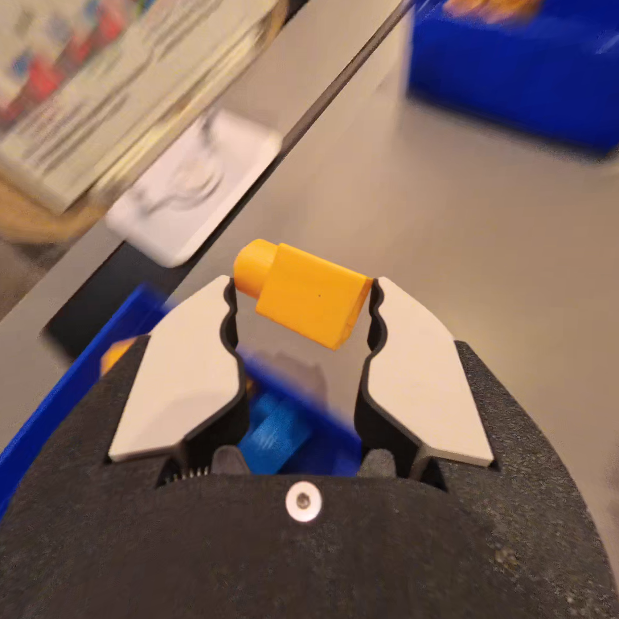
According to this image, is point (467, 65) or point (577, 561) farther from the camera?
point (467, 65)

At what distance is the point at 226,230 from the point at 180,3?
0.211 meters

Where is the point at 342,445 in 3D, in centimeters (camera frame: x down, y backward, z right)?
(12.8, -28.3, 3.0)

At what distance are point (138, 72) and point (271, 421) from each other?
31.2 cm

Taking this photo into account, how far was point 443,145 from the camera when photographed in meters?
0.371

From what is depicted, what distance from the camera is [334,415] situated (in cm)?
29.5

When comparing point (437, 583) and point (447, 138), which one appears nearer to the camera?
point (437, 583)

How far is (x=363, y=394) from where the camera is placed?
75 millimetres

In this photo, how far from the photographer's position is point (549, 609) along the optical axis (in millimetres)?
42

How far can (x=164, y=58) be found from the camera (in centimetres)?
23.5

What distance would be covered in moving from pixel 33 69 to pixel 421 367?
1.000ft

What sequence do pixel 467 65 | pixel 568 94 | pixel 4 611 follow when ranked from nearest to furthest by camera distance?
1. pixel 4 611
2. pixel 568 94
3. pixel 467 65

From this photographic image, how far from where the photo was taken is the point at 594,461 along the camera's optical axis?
0.840 feet

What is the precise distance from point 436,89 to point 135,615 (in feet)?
1.691

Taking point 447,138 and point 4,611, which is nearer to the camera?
point 4,611

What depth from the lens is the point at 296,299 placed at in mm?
117

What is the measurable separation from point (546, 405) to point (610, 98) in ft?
1.028

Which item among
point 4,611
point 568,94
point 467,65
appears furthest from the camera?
point 467,65

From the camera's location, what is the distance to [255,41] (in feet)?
0.870

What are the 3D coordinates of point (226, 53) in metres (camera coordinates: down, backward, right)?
(-0.240, -0.263, -0.078)

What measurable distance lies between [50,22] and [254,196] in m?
0.229

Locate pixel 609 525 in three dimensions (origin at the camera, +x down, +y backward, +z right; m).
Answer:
(0.171, -0.242, 0.237)

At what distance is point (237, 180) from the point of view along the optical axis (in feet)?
1.300
